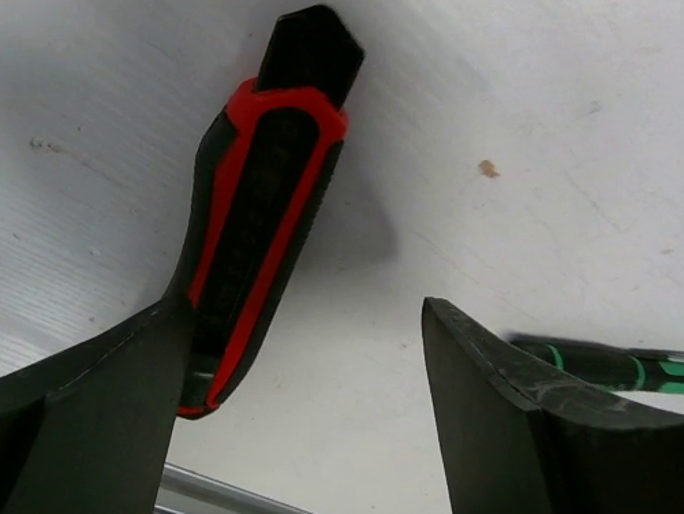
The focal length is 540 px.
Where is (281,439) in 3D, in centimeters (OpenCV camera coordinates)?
(-2.8, 8.4, 24.6)

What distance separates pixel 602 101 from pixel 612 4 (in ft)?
0.079

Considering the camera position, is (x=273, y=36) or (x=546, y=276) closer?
(x=273, y=36)

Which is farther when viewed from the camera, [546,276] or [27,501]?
[546,276]

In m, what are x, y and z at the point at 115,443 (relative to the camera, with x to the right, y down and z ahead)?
(-0.042, 0.034, 0.098)

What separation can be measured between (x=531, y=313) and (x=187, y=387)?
121 millimetres

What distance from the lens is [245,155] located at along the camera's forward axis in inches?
4.86

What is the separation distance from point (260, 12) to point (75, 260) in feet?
0.329

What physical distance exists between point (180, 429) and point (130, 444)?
0.142m

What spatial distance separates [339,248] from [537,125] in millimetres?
66

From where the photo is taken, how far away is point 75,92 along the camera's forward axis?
0.428ft

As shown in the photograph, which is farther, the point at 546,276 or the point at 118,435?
the point at 546,276

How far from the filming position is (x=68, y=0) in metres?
0.116

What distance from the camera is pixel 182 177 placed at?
5.84 inches

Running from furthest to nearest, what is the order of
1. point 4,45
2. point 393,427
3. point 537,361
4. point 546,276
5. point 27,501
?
point 393,427 → point 546,276 → point 4,45 → point 537,361 → point 27,501

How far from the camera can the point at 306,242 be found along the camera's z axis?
16.6 centimetres

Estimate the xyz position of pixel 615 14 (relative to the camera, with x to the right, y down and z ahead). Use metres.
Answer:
(0.062, -0.055, 0.122)

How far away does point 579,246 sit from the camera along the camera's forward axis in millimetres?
170

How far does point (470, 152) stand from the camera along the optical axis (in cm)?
14.6

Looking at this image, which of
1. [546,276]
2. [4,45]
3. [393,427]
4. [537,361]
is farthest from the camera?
[393,427]

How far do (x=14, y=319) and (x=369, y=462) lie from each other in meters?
0.170

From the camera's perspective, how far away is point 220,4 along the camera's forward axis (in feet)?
0.386

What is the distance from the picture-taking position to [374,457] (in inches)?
10.20
